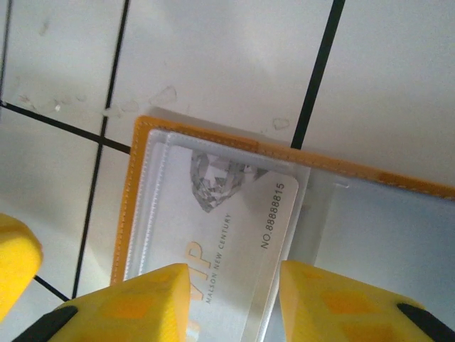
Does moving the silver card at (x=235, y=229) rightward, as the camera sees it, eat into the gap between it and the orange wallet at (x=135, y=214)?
no
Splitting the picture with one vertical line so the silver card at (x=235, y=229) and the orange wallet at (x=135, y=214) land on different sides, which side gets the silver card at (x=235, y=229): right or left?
right
